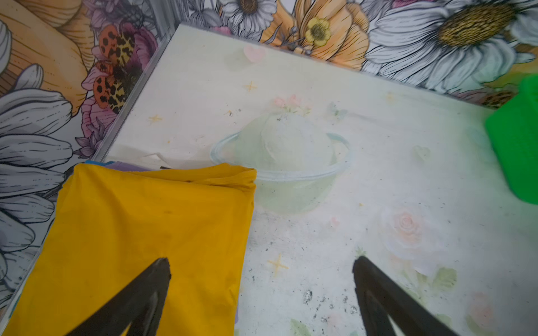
Is the separation between the yellow cloth at pixel column 129, row 218 and the tool tip below 0.4 m? (yes/no) yes
